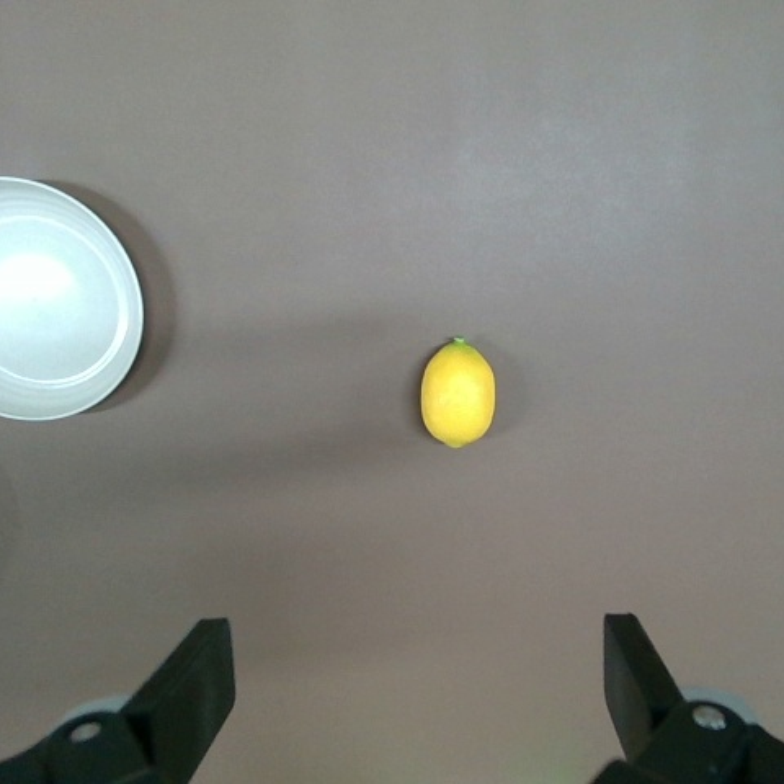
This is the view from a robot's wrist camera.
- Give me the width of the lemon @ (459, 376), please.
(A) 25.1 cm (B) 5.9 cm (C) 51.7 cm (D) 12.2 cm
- B
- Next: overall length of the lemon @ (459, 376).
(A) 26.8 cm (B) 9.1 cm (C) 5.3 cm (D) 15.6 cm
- B
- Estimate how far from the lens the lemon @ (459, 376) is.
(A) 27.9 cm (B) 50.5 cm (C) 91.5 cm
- B
